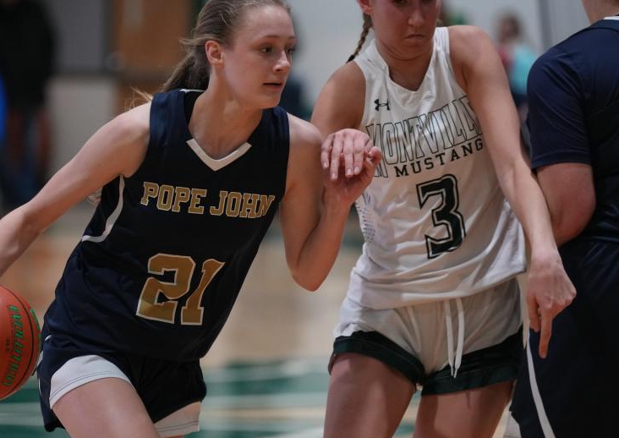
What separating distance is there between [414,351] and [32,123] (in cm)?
2356

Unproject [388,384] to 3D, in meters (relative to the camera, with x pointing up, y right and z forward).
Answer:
(-0.44, 0.21, 6.51)

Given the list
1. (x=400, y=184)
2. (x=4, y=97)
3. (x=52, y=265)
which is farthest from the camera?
(x=4, y=97)

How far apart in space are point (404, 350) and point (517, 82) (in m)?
15.0

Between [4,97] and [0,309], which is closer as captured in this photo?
[0,309]

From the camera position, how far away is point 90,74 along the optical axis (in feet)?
107

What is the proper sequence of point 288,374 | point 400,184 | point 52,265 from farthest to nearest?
point 52,265
point 288,374
point 400,184

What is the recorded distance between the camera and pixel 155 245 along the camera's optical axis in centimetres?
630

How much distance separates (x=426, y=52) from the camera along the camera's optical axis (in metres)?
6.63

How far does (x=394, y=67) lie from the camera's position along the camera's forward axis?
6.68m

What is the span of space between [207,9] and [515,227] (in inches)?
42.4

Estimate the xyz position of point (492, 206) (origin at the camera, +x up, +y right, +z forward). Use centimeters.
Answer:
(3, 51, 670)

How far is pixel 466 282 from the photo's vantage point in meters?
6.58

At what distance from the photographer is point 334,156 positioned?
6.01 metres

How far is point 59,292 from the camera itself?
6643mm

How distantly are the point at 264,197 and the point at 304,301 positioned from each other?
1214cm

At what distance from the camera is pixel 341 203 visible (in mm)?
6205

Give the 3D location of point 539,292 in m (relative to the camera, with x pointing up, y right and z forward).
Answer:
(-0.17, 0.52, 5.48)

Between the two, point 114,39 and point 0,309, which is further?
point 114,39

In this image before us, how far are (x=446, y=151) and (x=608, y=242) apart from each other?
95 centimetres

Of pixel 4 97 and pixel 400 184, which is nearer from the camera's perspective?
pixel 400 184

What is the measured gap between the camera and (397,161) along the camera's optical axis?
21.6 ft

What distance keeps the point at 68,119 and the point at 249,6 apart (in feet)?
86.1
